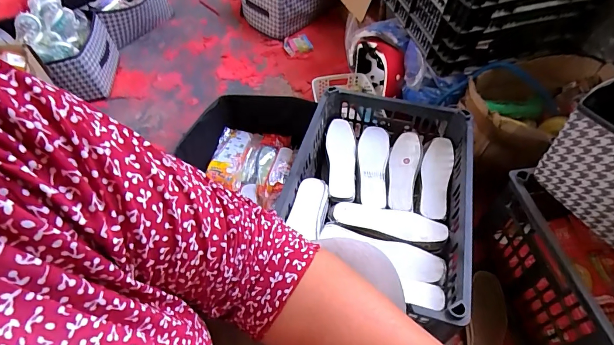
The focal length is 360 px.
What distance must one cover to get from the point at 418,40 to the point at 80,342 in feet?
3.39

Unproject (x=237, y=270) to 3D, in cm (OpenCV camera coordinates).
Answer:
(-5.7, 8.0, 29.4)

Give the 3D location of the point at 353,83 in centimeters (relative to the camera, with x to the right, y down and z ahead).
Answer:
(15.9, -30.2, 122.4)

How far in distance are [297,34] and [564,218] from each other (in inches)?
47.11

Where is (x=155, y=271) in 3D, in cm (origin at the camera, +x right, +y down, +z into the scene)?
(-10.2, 6.7, 24.1)

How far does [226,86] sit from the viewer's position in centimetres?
139.0

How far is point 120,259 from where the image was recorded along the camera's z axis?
20.8 centimetres

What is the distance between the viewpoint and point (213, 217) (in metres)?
0.27

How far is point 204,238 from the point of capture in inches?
10.17

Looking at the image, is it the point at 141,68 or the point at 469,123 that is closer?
the point at 469,123

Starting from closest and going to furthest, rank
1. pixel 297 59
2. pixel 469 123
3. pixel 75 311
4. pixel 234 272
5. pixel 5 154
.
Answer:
pixel 5 154 → pixel 75 311 → pixel 234 272 → pixel 469 123 → pixel 297 59

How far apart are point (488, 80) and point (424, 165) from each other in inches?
11.68

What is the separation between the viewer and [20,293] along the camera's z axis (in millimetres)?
169

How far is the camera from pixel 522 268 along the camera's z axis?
2.424 ft

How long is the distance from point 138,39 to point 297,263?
1.67m

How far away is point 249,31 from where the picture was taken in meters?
1.66

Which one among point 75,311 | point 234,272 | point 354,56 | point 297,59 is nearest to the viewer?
point 75,311

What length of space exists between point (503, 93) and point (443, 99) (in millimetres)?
239

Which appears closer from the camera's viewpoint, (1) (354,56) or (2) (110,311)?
(2) (110,311)

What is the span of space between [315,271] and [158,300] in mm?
125

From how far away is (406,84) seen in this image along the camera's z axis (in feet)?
3.46

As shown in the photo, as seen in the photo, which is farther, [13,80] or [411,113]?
[411,113]

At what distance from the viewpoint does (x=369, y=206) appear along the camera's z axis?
0.76 m
